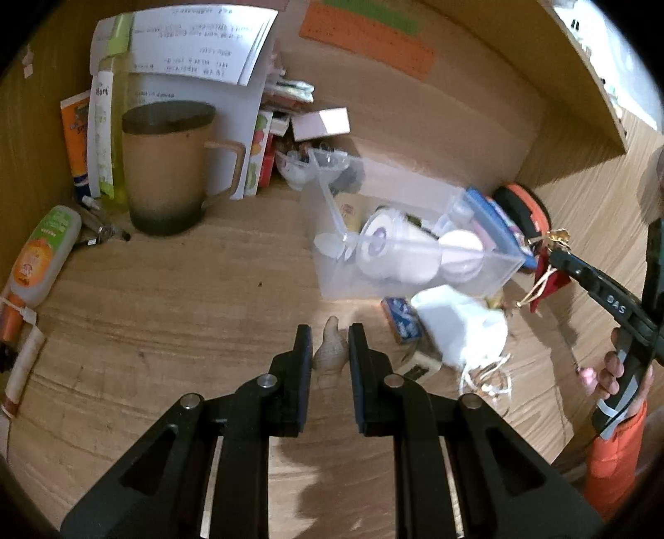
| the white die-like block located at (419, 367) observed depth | 16.9 cm |
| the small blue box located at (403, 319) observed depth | 22.5 cm |
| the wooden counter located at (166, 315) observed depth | 16.1 cm |
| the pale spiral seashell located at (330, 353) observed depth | 12.1 cm |
